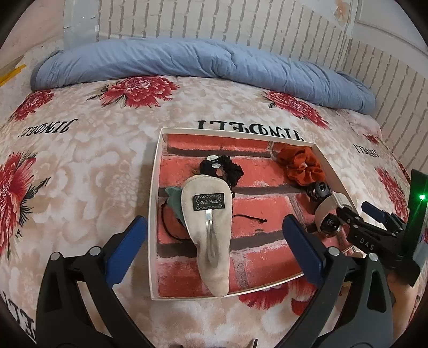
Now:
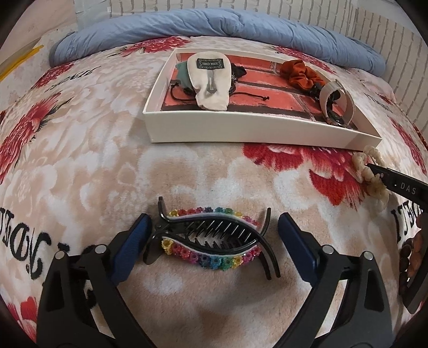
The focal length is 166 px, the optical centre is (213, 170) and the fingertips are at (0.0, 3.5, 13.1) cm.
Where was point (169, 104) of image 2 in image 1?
[164, 242]
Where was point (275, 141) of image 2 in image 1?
[267, 285]
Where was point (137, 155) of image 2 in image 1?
[147, 307]
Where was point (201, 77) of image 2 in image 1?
[199, 225]
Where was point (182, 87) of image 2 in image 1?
[173, 212]
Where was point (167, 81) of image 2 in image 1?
[156, 198]
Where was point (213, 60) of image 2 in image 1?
[213, 196]
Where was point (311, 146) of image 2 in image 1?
[298, 278]
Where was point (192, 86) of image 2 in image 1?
[189, 235]
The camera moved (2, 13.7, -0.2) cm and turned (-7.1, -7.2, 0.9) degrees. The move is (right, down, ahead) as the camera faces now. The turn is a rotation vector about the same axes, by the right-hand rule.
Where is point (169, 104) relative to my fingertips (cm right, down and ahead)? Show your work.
In image 1: (164, 242)
Lens distortion: too large to triangulate
Depth by eye ≈ 18.2 cm
Right of the camera ≈ -5.2 cm
Down from the camera ≈ -7.9 cm
Offset = (right, down, depth) - fingertips = (-5.2, -7.9, 18.2) - (0.0, 3.5, 13.1) = (-5.2, -11.4, 5.1) cm
Between the fingers? no
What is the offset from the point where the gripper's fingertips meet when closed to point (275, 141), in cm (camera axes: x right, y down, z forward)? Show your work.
In image 1: (267, 285)
Lens distortion: too large to triangulate
Depth by eye ≈ 15.2 cm
Right of the camera ≈ 6.1 cm
Down from the camera ≈ -2.9 cm
Offset = (right, down, depth) - fingertips = (6.1, -2.9, 15.2) - (0.0, 3.5, 13.1) = (6.1, -6.4, 2.1) cm
Between the fingers? no
